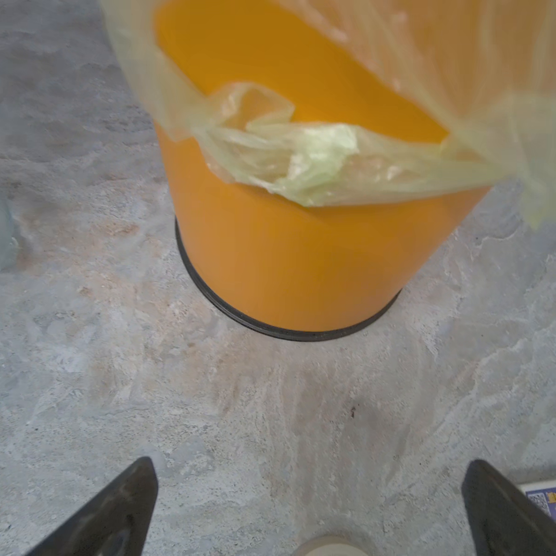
How far forward until the jaws are level with the orange bin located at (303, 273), in meters? Roughly is fine.
Roughly 0.10 m.
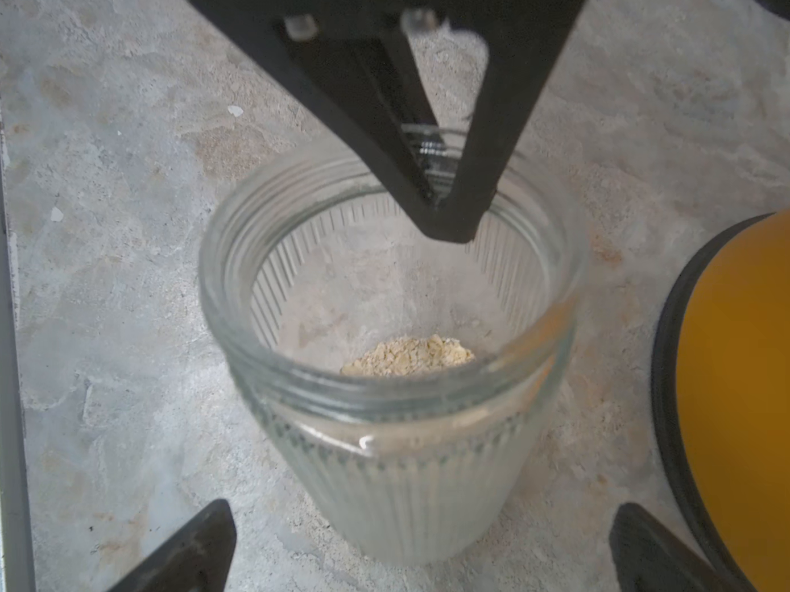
How far forward until the jaws are level with the jar, in meters? Roughly is fine.
Roughly 0.14 m.
